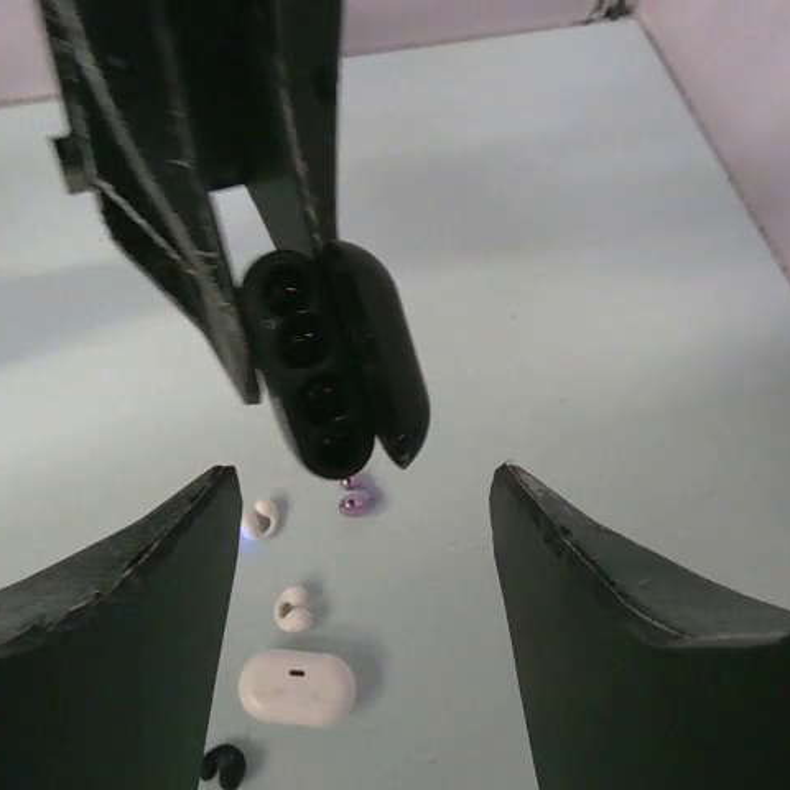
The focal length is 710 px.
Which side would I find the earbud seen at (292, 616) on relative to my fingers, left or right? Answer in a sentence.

Relative to the gripper, the earbud seen at (292, 616) is on the left.

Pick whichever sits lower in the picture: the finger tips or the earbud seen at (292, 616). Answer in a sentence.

The earbud seen at (292, 616) is lower in the picture.

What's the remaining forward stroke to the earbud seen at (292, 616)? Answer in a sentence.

The fingertips would come level with the earbud seen at (292, 616) after a forward move of 8.8 centimeters.

